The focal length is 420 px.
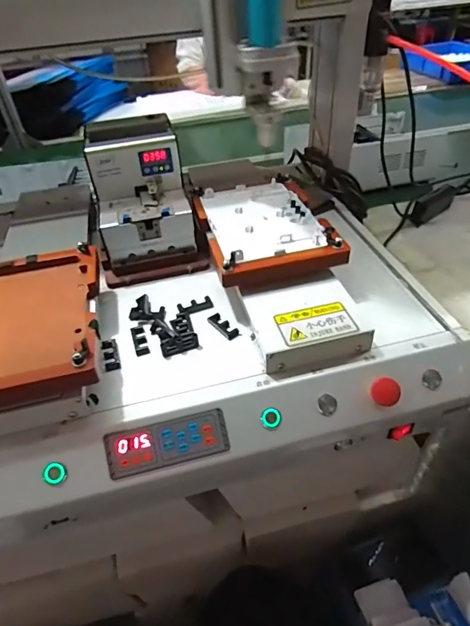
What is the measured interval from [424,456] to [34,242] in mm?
695

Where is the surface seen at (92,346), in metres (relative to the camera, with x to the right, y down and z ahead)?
(-0.135, 0.032, 0.404)

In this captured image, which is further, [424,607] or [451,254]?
[451,254]

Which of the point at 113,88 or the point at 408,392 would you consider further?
the point at 113,88

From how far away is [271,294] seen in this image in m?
0.496

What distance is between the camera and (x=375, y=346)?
1.532 feet

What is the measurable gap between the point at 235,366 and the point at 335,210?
36.9 cm

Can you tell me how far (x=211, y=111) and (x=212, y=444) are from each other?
1655 mm

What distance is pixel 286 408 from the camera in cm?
43.3

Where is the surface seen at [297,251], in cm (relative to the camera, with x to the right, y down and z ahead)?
(7.5, -7.3, 50.5)

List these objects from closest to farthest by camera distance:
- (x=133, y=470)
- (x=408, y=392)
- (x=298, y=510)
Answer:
(x=133, y=470), (x=408, y=392), (x=298, y=510)

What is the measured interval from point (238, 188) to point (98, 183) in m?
0.200

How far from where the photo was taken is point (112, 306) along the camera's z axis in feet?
1.810

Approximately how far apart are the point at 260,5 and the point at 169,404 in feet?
1.375

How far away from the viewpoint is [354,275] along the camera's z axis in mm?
524

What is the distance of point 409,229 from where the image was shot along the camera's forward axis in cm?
90.7

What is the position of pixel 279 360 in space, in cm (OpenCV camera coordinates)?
(4.6, 5.0, 44.5)

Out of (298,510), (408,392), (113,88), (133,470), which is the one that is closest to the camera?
(133,470)

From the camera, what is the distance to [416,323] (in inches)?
19.09

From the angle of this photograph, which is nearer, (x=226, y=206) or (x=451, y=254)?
(x=226, y=206)

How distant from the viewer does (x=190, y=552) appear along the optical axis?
2.169 ft

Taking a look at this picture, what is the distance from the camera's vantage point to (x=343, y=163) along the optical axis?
722mm

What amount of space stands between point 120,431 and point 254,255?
24.5 centimetres
